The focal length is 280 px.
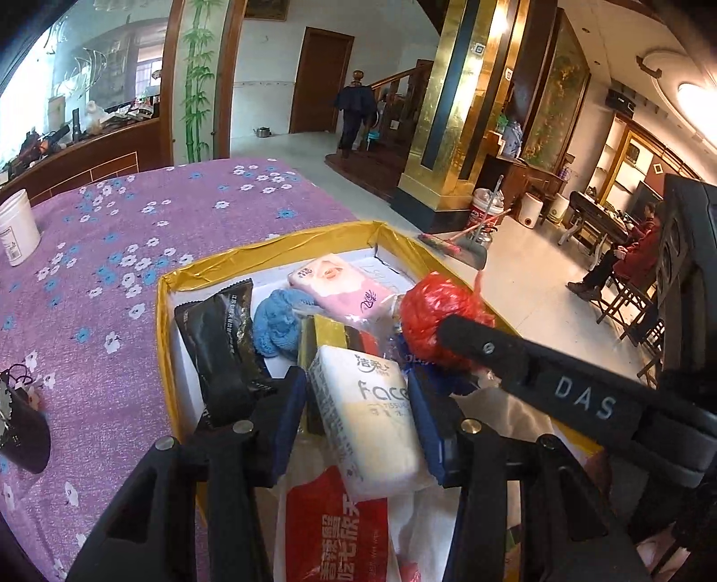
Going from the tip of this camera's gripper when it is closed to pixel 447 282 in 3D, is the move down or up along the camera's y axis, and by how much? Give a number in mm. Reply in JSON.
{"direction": "up", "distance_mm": 46}

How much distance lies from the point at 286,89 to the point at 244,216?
464.8 cm

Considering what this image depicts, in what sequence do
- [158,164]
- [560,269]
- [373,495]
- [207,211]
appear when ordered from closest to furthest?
1. [373,495]
2. [207,211]
3. [158,164]
4. [560,269]

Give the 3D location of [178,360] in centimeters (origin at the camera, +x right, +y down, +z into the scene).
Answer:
(-13.2, 4.3, 16.9)

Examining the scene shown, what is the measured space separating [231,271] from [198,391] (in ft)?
0.348

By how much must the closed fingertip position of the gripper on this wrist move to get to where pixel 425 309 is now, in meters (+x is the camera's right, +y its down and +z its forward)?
(0.039, -0.030, 0.024)

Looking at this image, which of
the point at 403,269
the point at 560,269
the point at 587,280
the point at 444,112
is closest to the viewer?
the point at 403,269

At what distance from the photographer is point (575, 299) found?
192.5 cm

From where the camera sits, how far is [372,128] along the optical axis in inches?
117.35

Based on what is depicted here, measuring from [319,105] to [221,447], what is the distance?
5.252m

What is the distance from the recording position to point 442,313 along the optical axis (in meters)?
0.150

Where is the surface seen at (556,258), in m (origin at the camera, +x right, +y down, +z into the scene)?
(2.234, -0.485, 2.470)

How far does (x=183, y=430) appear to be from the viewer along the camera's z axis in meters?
0.119

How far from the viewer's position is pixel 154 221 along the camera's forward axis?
30.6 centimetres

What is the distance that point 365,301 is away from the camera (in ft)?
0.710

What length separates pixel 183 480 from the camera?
0.177 feet

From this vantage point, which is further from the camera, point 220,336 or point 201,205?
point 201,205

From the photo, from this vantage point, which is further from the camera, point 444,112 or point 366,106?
point 366,106

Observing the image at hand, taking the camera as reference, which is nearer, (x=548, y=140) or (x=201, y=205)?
(x=201, y=205)

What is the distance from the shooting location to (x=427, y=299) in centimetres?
15.4

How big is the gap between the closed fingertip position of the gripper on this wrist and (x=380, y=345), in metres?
0.055

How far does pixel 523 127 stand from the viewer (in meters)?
1.989

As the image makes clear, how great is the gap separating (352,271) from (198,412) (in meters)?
0.168

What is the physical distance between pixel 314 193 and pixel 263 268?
242 mm

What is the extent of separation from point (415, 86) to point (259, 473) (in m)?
3.852

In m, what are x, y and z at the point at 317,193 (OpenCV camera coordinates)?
(-0.067, -0.180, 0.429)

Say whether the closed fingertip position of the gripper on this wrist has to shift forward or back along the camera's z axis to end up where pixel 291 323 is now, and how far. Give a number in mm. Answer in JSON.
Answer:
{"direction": "forward", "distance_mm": 41}
